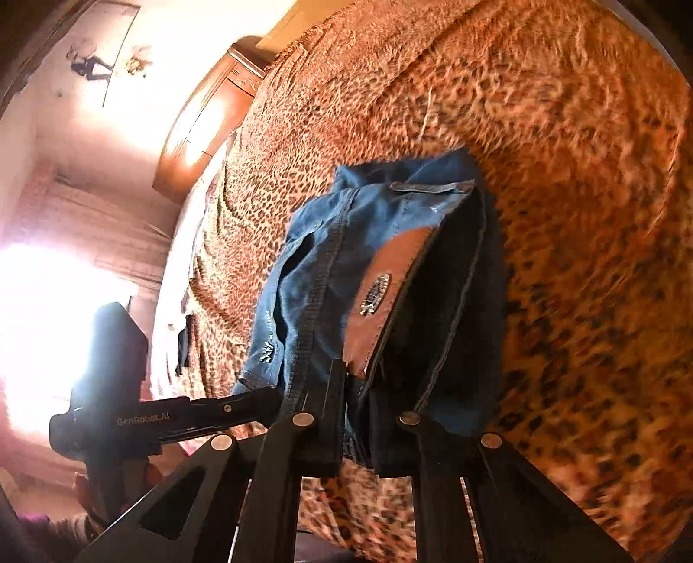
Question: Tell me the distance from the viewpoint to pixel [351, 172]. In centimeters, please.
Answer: Close to 25.9 cm.

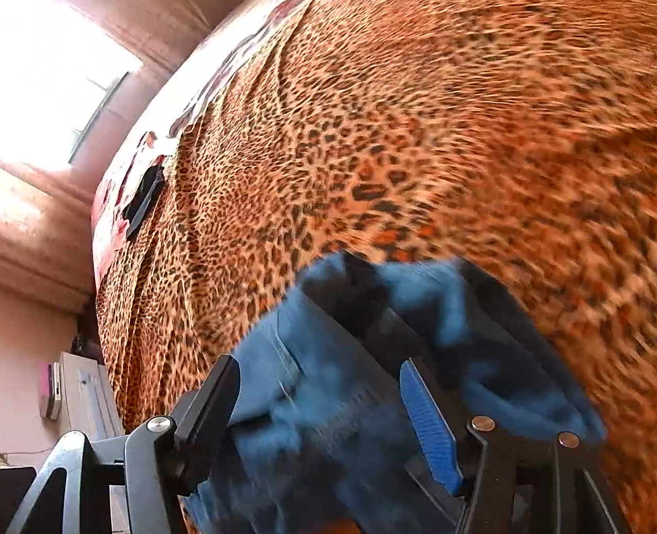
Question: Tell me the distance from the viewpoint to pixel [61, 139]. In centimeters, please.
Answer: Close to 194.9 cm.

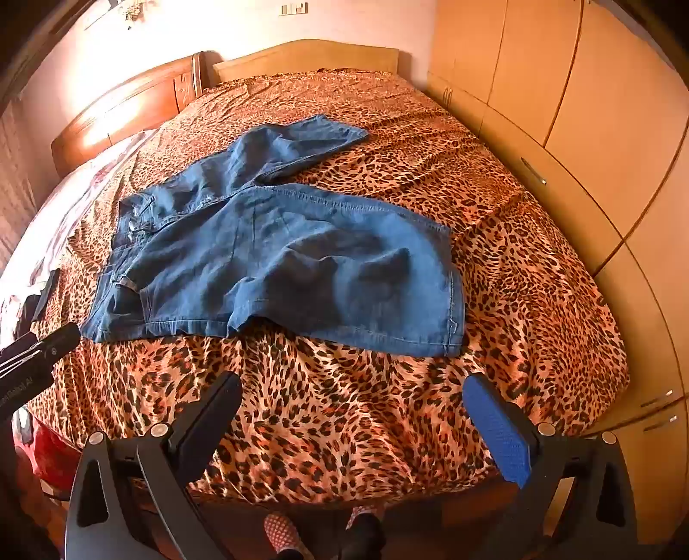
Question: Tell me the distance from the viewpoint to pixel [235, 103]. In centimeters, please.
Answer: Close to 83.2 cm.

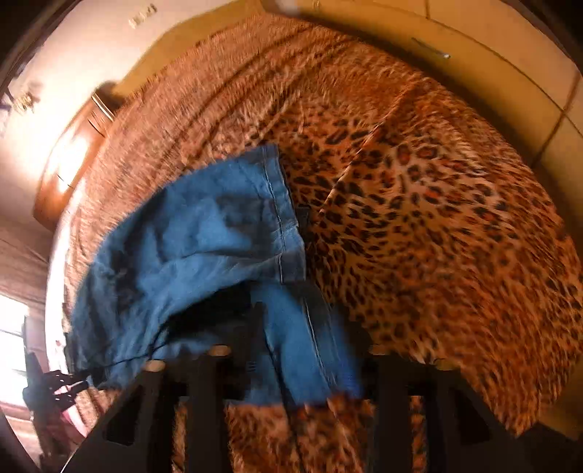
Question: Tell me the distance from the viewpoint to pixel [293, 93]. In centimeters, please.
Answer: Close to 30.2 cm.

